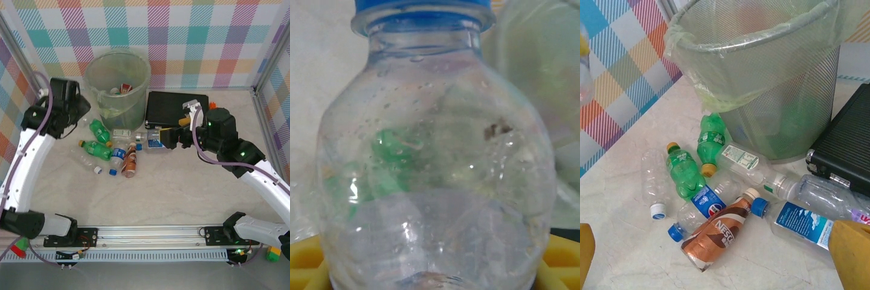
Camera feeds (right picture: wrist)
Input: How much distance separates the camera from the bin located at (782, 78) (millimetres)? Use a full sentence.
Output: The bin located at (782, 78) sits 317 millimetres from the camera.
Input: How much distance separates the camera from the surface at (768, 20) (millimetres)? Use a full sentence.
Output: The surface at (768, 20) sits 479 millimetres from the camera.
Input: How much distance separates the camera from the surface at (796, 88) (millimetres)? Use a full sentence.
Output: The surface at (796, 88) sits 340 millimetres from the camera.
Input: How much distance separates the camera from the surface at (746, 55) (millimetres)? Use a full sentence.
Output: The surface at (746, 55) sits 281 millimetres from the camera.
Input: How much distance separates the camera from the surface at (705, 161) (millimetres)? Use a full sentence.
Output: The surface at (705, 161) sits 506 millimetres from the camera.
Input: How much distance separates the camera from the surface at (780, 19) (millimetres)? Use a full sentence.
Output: The surface at (780, 19) sits 476 millimetres from the camera.
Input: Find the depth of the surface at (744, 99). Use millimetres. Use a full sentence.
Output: The surface at (744, 99) sits 343 millimetres from the camera.
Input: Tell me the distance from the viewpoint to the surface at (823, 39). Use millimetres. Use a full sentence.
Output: From where the picture was taken, the surface at (823, 39) is about 290 millimetres away.
